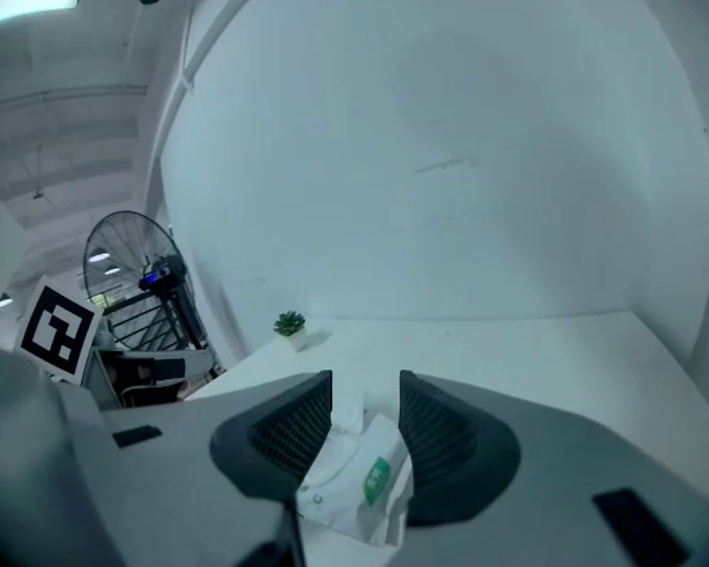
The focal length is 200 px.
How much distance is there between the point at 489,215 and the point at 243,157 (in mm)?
733

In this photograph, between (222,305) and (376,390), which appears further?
(222,305)

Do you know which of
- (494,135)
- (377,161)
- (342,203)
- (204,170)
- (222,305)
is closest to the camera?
(494,135)

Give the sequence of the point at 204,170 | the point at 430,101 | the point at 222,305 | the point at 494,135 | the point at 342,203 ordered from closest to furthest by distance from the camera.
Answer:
the point at 494,135
the point at 430,101
the point at 342,203
the point at 204,170
the point at 222,305

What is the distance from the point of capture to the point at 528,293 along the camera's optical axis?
0.286 m

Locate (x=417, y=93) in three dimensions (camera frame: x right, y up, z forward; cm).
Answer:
(10.8, 33.7, 26.9)

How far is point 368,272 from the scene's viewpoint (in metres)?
0.457

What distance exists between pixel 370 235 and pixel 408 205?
0.337 ft

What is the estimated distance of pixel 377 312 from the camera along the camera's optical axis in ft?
1.574

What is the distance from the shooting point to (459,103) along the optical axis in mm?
242

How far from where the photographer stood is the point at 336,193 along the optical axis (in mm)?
432

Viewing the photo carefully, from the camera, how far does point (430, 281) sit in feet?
1.258

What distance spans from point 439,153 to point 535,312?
1.082 feet

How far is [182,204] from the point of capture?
1054mm

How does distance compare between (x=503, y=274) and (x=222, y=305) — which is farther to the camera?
(x=222, y=305)

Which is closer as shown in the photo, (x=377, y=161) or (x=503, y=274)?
(x=503, y=274)

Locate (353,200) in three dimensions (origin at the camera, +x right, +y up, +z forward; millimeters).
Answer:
(-4, 177, 416)

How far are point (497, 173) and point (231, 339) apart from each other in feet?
4.833

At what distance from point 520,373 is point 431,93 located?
18.24 inches

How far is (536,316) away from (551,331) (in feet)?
0.143

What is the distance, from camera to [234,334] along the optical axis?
1119 mm

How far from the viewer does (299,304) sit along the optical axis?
0.640 metres

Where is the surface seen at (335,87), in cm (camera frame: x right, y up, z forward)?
(-4.8, 42.8, 33.9)
